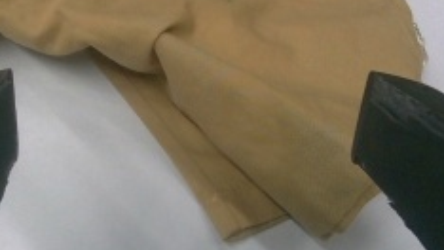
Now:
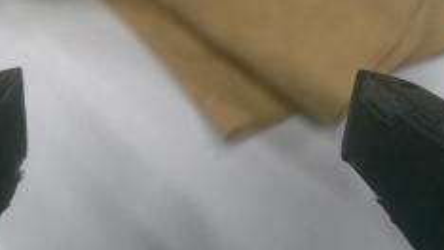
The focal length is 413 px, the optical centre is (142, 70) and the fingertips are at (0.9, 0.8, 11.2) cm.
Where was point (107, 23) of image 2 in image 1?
[119, 110]
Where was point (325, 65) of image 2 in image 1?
[321, 185]
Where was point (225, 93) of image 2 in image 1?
[226, 195]
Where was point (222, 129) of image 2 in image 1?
[223, 229]
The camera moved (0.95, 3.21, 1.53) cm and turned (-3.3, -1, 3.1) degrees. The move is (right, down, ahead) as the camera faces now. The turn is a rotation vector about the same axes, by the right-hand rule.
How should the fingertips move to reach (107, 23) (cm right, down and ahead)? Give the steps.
Same point in image 1: (119, 110)
Lens distortion: small
Without the rotation = (119, 110) rotated by (3.3, 1, -3.1) degrees = (128, 87)
Parallax in y = 87 − 23 = 64 px
Pixels from centre = 87 − 70 = 17 px
Depth = (focal length × move down − pixels from centre × move ahead) ÷ parallax = (413 × 3.21 − 17 × 1.53) ÷ 64 = (1325.73 − 26.01) ÷ 64 = 1299.72 ÷ 64 = 20.3 cm
Right of the camera = (x − centre x) × depth ÷ focal length = (107 − 142) × 20.3 ÷ 413 = -1.7 cm
Down from the camera = (y − centre y) × depth ÷ focal length = (23 − 70) × 20.3 ÷ 413 = -2.3 cm
From the fingertips = (right, down, depth) − fingertips = (-1.7, -2.3, 20.3) − (0.9, 0.8, 11.2) = (-2.6, -3.1, 9.1) cm
Between the fingers? no
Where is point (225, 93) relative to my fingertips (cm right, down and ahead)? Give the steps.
Same point in image 1: (226, 195)
Lens distortion: small
Without the rotation = (226, 195) rotated by (3.3, 1, -3.1) degrees = (238, 165)
Parallax in y = 165 − 93 = 72 px
Pixels from centre = 165 − 70 = 95 px
Depth = (focal length × move down − pixels from centre × move ahead) ÷ parallax = (413 × 3.21 − 95 × 1.53) ÷ 72 = (1325.73 − 145.35) ÷ 72 = 1180.38 ÷ 72 = 16.4 cm
Right of the camera = (x − centre x) × depth ÷ focal length = (225 − 142) × 16.4 ÷ 413 = 3.3 cm
Down from the camera = (y − centre y) × depth ÷ focal length = (93 − 70) × 16.4 ÷ 413 = 0.9 cm
From the fingertips = (right, down, depth) − fingertips = (3.3, 0.9, 16.4) − (0.9, 0.8, 11.2) = (2.4, 0.1, 5.2) cm
Between the fingers? no
